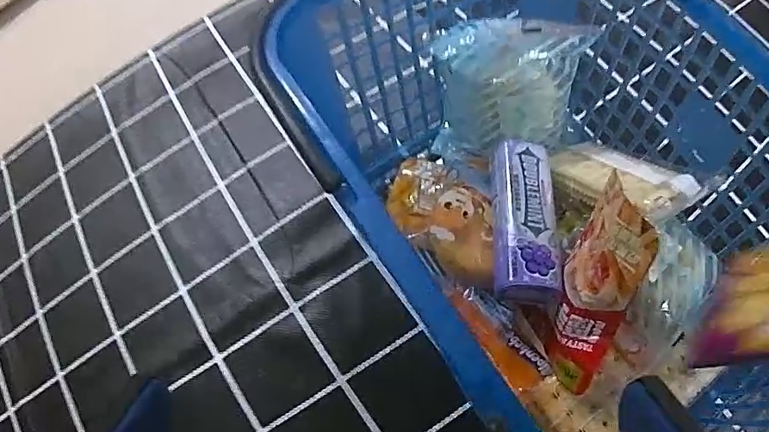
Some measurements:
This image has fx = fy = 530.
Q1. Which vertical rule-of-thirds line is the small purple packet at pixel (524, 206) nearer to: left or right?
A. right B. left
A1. A.

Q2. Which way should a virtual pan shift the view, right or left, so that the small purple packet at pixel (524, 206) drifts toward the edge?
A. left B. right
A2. A.

